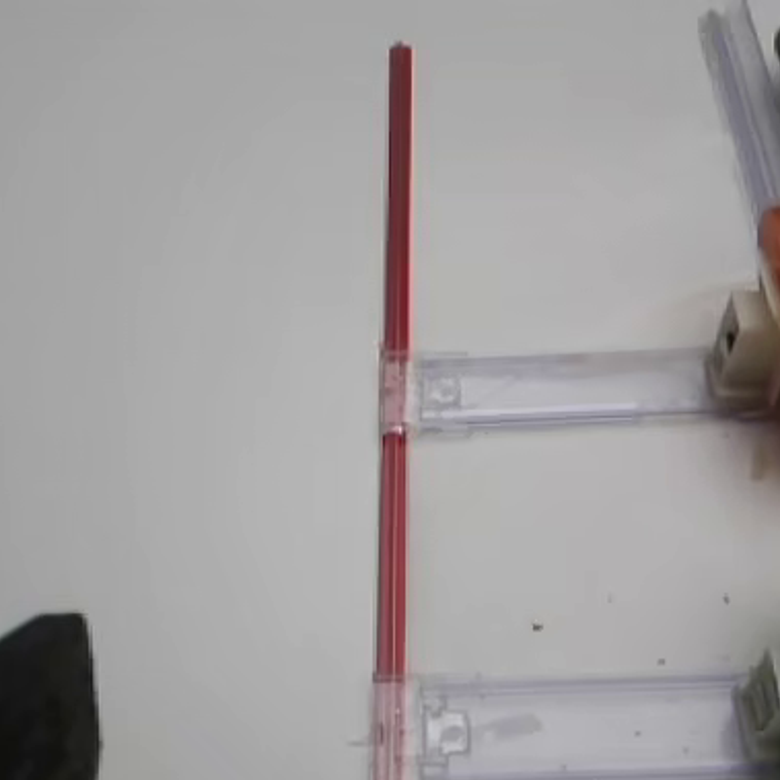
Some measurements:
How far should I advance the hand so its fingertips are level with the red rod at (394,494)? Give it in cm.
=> 24.7 cm
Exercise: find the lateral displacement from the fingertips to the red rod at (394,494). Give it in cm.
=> left 1.5 cm
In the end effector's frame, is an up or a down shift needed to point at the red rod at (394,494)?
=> down
